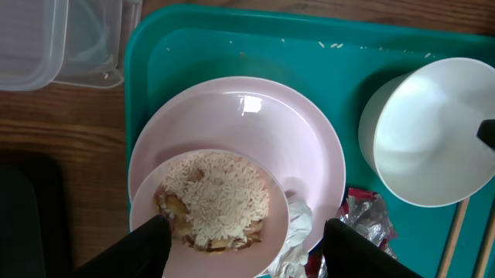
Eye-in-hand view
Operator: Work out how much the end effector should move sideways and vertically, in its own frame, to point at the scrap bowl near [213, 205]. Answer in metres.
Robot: Left: 0.029m, then down: 0.070m.
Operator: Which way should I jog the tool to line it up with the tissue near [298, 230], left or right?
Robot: Right.
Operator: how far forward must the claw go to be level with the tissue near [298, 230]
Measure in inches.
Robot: Roughly 3.5in.
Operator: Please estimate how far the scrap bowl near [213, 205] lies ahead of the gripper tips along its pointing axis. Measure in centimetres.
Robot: Roughly 9.4cm.
